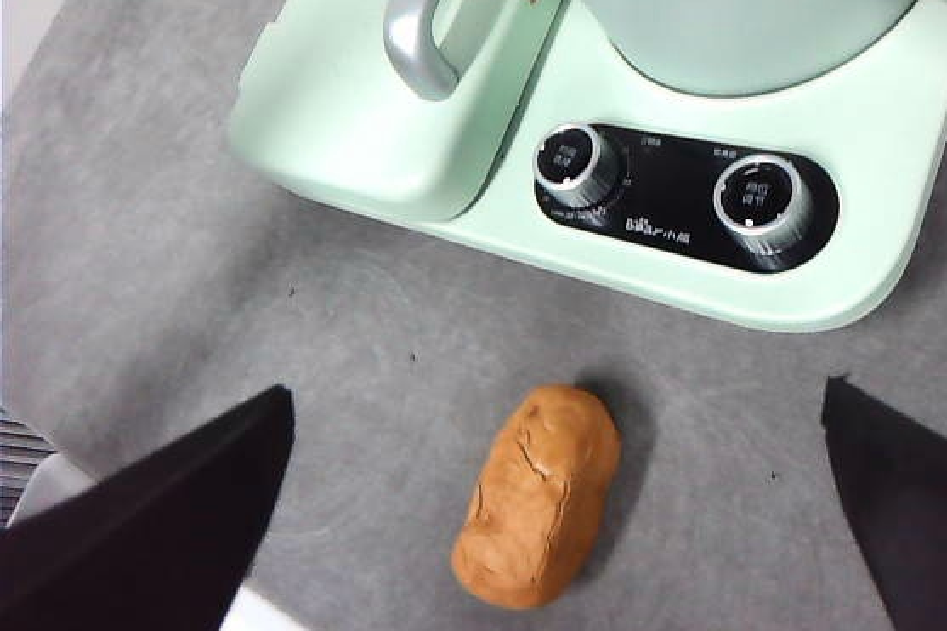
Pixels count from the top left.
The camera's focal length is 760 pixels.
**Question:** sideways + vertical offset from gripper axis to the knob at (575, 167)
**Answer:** 0.007 m to the right, 0.022 m down

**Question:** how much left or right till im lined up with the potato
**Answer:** 0.013 m to the left

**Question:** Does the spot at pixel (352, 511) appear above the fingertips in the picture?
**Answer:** no

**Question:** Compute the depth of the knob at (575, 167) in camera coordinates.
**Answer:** 0.322 m

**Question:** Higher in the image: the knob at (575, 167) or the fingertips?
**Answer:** the knob at (575, 167)

